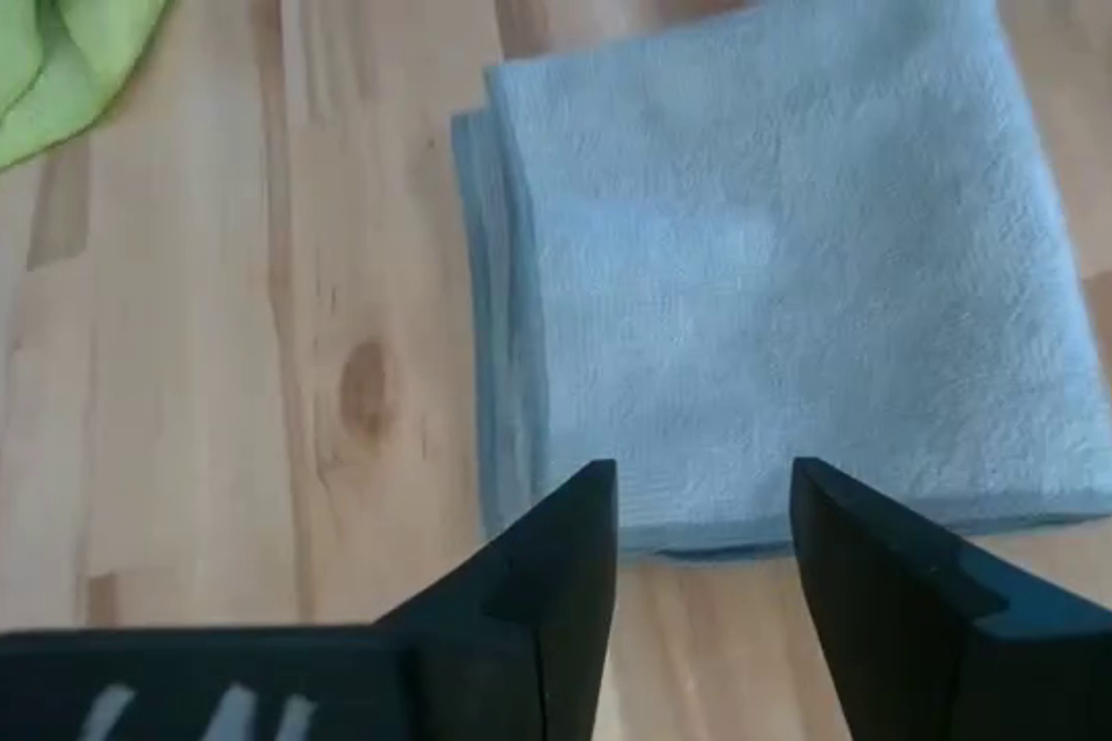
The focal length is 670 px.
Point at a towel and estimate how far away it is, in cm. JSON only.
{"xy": [783, 278], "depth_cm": 18.3}
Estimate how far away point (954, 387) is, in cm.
16.1
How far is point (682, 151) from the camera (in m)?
0.20
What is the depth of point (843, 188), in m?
0.18
